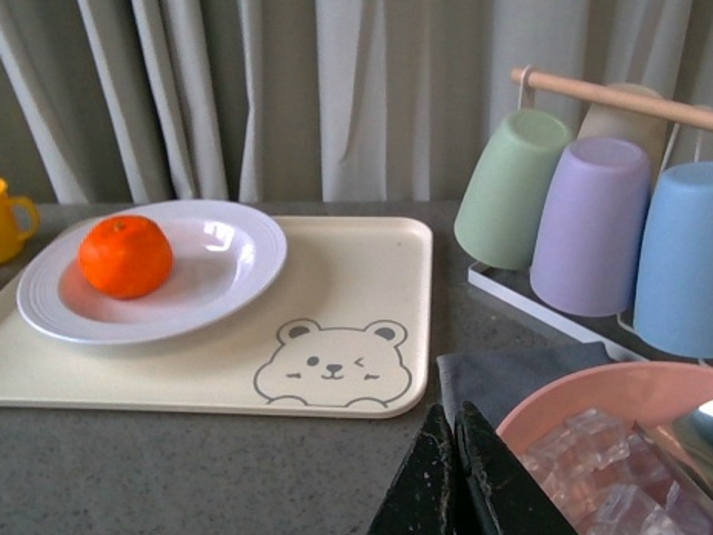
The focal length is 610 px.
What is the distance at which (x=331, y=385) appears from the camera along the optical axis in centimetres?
44.3

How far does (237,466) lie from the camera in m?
0.39

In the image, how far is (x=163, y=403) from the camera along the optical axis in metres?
0.43

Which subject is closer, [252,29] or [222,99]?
[252,29]

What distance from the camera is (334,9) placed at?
561 mm

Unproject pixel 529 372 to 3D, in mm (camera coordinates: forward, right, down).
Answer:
(414, 120, 73)

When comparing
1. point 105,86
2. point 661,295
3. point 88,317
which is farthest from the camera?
point 105,86

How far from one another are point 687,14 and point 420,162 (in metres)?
0.29

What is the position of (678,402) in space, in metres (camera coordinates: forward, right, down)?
(0.297, 0.164, 0.068)

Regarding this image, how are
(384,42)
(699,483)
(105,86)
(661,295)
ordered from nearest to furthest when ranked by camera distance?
(699,483)
(661,295)
(384,42)
(105,86)

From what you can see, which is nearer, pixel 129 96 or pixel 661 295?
pixel 661 295

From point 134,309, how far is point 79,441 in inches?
5.76

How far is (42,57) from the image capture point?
65.6 centimetres

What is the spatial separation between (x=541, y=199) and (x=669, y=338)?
12.5cm

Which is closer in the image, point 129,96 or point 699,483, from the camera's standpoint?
point 699,483

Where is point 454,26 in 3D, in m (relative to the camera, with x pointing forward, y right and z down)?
(0.596, 0.096, -0.235)

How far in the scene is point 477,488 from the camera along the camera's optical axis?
0.256 ft

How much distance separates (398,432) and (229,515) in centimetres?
11.7

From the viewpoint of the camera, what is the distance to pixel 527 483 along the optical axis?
0.08m

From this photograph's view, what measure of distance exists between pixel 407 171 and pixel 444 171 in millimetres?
41

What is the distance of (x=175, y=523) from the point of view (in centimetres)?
35.6

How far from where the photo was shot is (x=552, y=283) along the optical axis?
411mm

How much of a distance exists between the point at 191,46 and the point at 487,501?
0.62m
